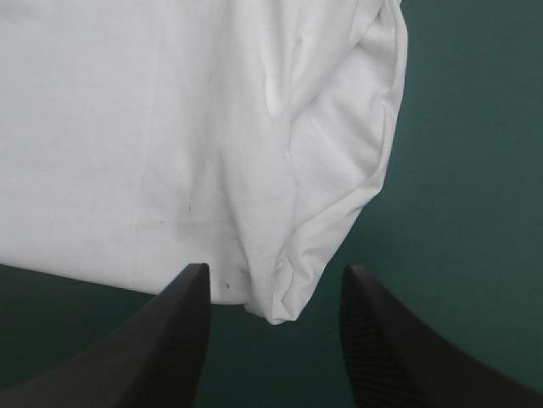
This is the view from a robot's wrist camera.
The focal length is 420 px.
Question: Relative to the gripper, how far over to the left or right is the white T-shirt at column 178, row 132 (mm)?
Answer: Just about 61 mm to the left.

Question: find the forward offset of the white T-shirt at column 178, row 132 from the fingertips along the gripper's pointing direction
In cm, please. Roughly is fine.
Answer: About 16 cm.

